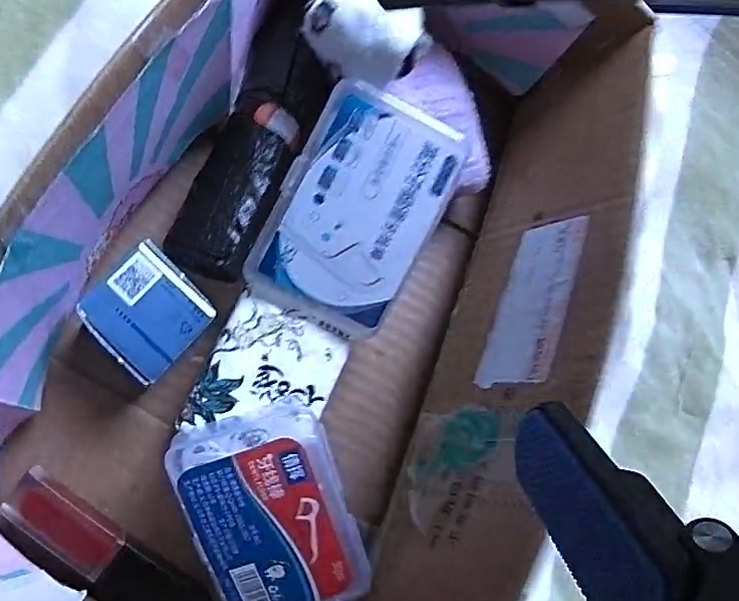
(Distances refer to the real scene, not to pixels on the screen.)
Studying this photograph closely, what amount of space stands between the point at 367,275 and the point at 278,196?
0.148ft

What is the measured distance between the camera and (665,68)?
0.37 metres

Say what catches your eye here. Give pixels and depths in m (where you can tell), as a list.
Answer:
- larger clear case [352, 206]
- black pouch [242, 196]: 0.226 m
- floss case [267, 528]: 0.195 m
- blue carton [142, 317]: 0.197 m
- open cardboard box [518, 256]: 0.243 m
- red-topped block [96, 543]: 0.190 m

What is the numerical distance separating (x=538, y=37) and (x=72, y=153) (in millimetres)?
217

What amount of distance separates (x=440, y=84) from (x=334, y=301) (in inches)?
4.20

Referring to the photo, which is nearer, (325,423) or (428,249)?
(325,423)

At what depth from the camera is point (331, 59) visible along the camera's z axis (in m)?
0.22

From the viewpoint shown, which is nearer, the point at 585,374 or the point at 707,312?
the point at 585,374

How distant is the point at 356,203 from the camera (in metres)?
0.22

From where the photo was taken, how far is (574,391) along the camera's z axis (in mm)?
187

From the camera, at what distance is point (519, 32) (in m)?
0.27

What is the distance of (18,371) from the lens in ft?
0.56

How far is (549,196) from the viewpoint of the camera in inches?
9.61

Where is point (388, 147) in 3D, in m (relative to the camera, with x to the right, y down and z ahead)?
(0.007, -0.055, 0.221)

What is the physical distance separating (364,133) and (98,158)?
9.8 cm

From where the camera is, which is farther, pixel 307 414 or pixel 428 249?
pixel 428 249

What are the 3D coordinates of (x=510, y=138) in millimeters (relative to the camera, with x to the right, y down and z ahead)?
(71, -77, 292)

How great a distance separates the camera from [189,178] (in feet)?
0.80
